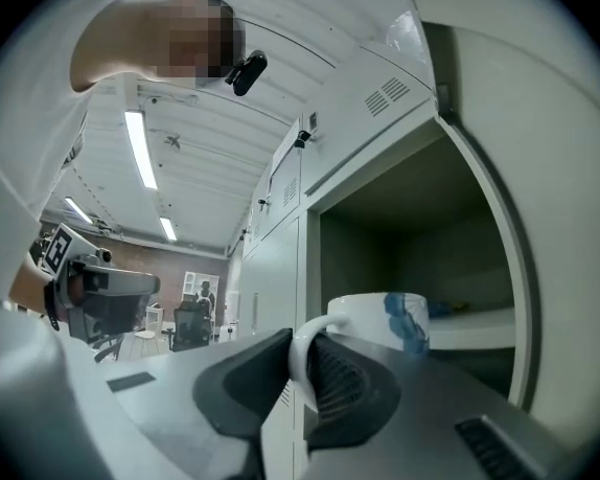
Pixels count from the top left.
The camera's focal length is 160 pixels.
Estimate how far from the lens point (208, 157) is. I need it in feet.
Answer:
5.8 feet from the camera.
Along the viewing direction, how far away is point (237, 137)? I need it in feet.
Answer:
I'd estimate 5.2 feet.
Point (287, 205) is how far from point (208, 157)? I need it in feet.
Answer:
Roughly 6.8 feet in a straight line.
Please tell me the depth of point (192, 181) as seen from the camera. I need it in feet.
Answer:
Its depth is about 7.0 feet.
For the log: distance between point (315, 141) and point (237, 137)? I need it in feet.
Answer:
That's roughly 5.7 feet.
